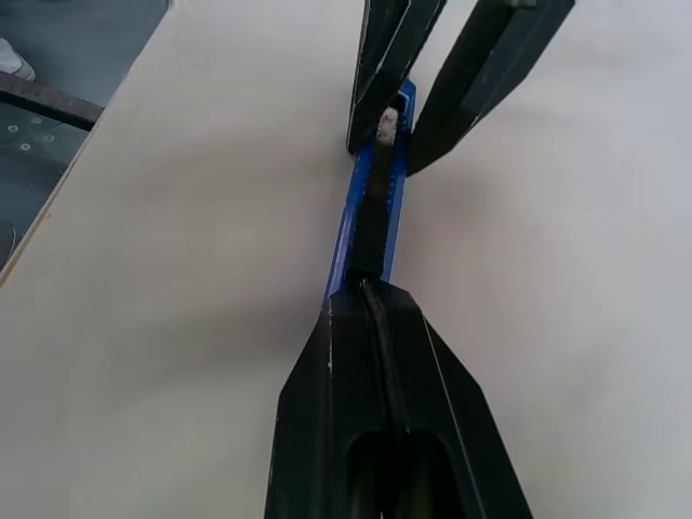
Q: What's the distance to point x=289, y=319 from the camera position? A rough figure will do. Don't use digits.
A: One hundred one millimetres.
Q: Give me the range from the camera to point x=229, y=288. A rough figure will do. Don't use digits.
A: One hundred millimetres.
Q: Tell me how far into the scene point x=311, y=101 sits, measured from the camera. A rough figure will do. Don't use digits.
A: One hundred twenty-three millimetres.
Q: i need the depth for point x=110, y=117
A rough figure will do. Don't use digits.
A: One hundred ten millimetres.
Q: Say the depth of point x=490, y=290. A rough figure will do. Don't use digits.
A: One hundred fifteen millimetres.
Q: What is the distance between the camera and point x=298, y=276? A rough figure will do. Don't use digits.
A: One hundred four millimetres.
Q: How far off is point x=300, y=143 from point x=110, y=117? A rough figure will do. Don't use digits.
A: Fifty millimetres.
